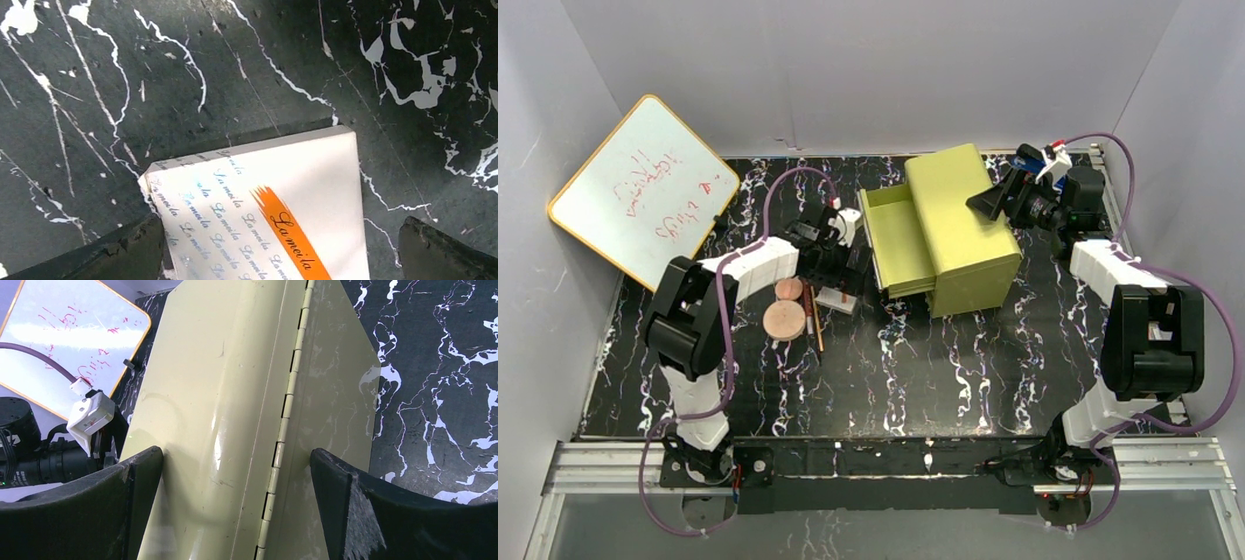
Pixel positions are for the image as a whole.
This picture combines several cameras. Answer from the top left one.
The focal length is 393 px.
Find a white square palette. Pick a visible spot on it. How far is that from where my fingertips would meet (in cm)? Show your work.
Where the fingertips would meet: at (280, 222), depth ≈ 14.9 cm
White square palette: at (258, 227), depth ≈ 15.0 cm
Ahead = object depth - fingertip depth = 15.0 - 14.9 = 0.1 cm
Right of the fingertips ≈ -0.8 cm
Down from the fingertips ≈ 0.2 cm
Straight-line distance = √(ahead² + right² + down²) = √(0.1² + (-0.8)² + 0.2²) = 0.8 cm
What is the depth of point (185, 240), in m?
0.147
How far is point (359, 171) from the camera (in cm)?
16.9
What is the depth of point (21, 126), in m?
0.138
